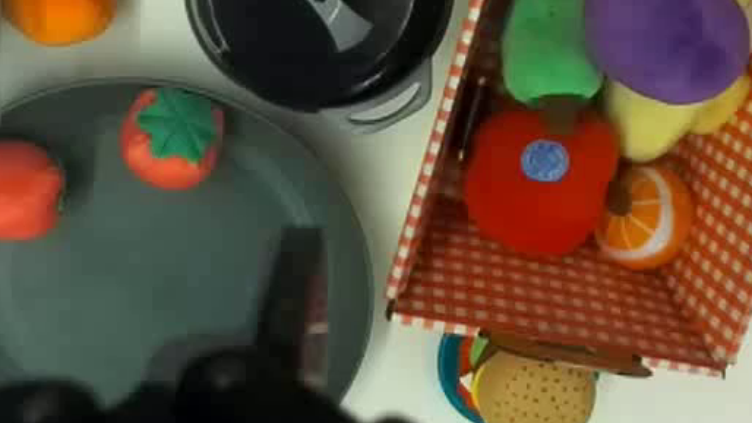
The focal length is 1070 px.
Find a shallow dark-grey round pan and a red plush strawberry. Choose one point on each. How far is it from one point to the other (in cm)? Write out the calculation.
Shallow dark-grey round pan: at (76, 303), depth ~ 59.8 cm
Red plush strawberry: at (173, 120), depth ~ 52.4 cm
Offset in the image plane ~ 12.3 cm
Depth offset = 59.8 - 52.4 = 7.4 cm
Total distance = sqrt(offset in the image plane**2 + depth offset**2) = sqrt(12.3**2 + 7.4**2) = 14.4 cm
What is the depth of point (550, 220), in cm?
53.1
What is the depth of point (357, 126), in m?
0.52
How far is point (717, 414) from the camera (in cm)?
67.8
